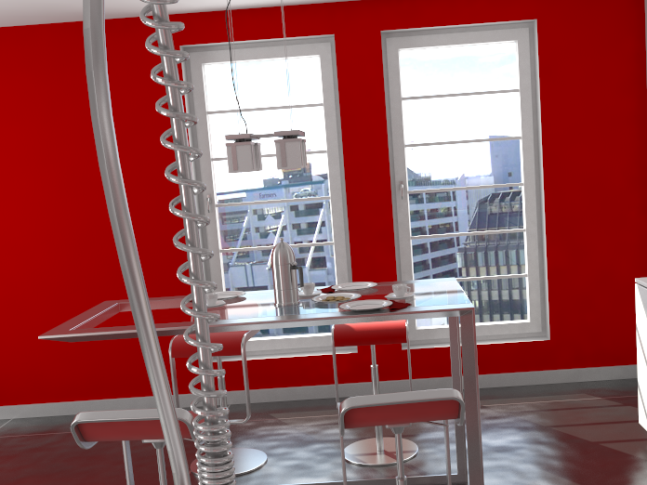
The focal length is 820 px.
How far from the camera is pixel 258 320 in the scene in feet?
10.6

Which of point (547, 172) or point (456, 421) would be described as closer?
point (456, 421)

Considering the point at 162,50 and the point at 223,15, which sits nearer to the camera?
the point at 162,50

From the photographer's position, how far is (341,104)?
5.39m

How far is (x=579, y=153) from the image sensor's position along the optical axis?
5.33 meters

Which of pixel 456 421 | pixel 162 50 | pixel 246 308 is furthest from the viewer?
pixel 246 308

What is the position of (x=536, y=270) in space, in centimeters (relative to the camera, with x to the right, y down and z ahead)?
(145, 19, 553)

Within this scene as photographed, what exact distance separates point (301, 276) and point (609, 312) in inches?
110

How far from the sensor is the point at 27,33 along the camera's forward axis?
548 centimetres

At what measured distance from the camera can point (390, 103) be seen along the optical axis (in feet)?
18.0

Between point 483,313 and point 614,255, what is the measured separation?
95cm

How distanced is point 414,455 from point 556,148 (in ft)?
7.42

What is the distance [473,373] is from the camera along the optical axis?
125 inches

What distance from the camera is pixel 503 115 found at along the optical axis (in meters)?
5.46

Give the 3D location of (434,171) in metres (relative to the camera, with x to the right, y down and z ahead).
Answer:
(0.75, -0.48, 5.52)

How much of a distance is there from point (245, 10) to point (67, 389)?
9.23 ft

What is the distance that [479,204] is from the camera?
5.52 meters

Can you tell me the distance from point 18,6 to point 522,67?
311 cm

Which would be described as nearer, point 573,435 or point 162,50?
point 162,50

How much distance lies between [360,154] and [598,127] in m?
1.56

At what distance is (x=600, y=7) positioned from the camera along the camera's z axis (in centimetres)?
523

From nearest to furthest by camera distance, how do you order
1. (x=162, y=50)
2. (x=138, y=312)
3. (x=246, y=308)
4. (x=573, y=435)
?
(x=138, y=312) → (x=162, y=50) → (x=246, y=308) → (x=573, y=435)

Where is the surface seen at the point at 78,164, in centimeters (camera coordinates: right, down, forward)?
(-161, -51, 554)
